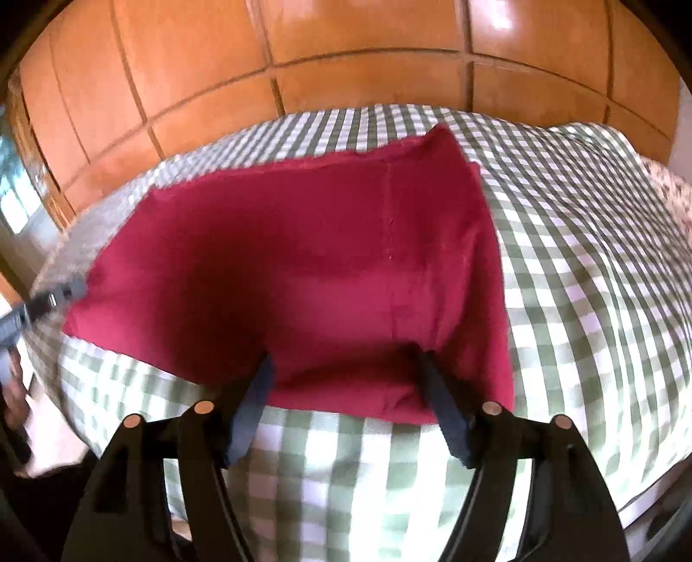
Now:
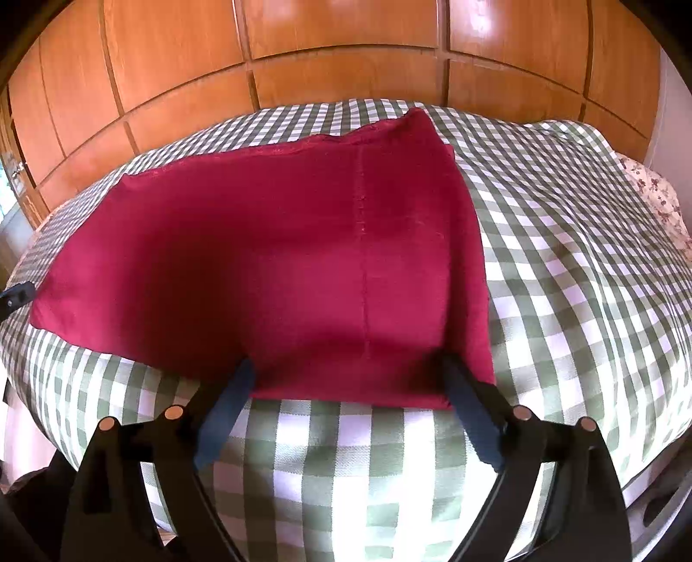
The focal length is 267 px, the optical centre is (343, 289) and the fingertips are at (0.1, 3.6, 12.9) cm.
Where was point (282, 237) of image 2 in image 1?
[311, 255]
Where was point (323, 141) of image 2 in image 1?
[350, 156]
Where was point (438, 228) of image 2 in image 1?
[462, 253]
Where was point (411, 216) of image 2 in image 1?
[436, 239]
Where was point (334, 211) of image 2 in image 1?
[362, 231]
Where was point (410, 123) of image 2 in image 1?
[435, 141]
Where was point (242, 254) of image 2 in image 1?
[272, 272]
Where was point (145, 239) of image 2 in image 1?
[176, 252]
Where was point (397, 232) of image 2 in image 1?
[422, 255]
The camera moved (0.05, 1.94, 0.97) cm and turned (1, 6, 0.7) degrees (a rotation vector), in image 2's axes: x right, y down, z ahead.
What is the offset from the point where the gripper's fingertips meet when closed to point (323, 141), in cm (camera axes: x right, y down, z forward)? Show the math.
In image 1: (350, 156)
Lens distortion: too large to triangulate
Estimated depth ≈ 21.4 cm
Right of the camera ≈ -1.8 cm
Down from the camera ≈ -13.4 cm
Offset = (right, down, depth) − fingertips = (-1.8, -13.4, 21.4) − (0.1, 3.6, 12.9) = (-1.9, -17.0, 8.5) cm
Between the fingers? no
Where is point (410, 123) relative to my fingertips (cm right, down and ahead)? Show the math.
In image 1: (435, 141)
Lens distortion: too large to triangulate
Estimated depth ≈ 20.4 cm
Right of the camera ≈ 6.1 cm
Down from the camera ≈ -15.1 cm
Offset = (right, down, depth) − fingertips = (6.1, -15.1, 20.4) − (0.1, 3.6, 12.9) = (6.0, -18.7, 7.5) cm
Between the fingers? no
